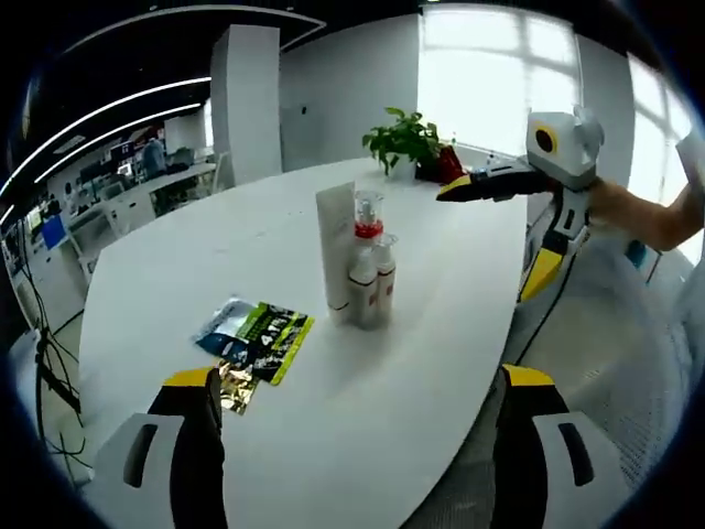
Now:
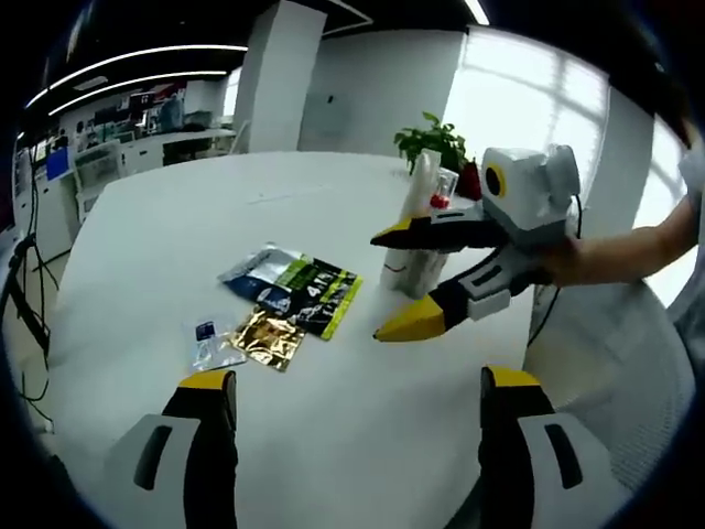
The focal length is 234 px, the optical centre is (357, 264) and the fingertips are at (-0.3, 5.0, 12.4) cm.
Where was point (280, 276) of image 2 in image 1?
[240, 329]
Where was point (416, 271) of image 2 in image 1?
[357, 306]
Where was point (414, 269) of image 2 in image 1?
[356, 303]
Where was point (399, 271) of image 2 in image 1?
[341, 309]
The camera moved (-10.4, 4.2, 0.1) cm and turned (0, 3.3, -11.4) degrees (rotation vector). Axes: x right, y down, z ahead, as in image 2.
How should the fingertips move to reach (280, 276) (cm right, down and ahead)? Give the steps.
Same point in image 1: (240, 329)
Lens distortion: too large to triangulate
Depth ~ 29.0 cm
Right of the camera ~ -10.0 cm
Down from the camera ~ 1.6 cm
Offset = (right, down, depth) - fingertips = (-10.0, 1.6, 29.0) - (-0.3, 5.0, 12.4) = (-9.7, -3.4, 16.6) cm
Between the fingers? no
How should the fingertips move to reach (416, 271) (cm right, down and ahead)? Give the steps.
Same point in image 1: (357, 306)
Lens distortion: small
Without the rotation = (357, 306) rotated by (0, -3.3, 11.4) degrees = (335, 304)
Disparity in x = 335 - 416 = -81 px
Pixels from centre = 335 - 357 = -22 px
Depth = (focal length * move right - pixels from centre * move ahead) / disparity = (234 * (-10.4) - (-22) * 0.1) / (-81) = (-2433.6 - (-2.2)) / (-81) = -2431.4 / (-81) = 30.0 cm
Right of the camera ~ 7.9 cm
Down from the camera ~ 1.0 cm
Offset = (right, down, depth) - fingertips = (7.9, 1.0, 30.0) - (-0.3, 5.0, 12.4) = (8.2, -4.0, 17.6) cm
Between the fingers? no
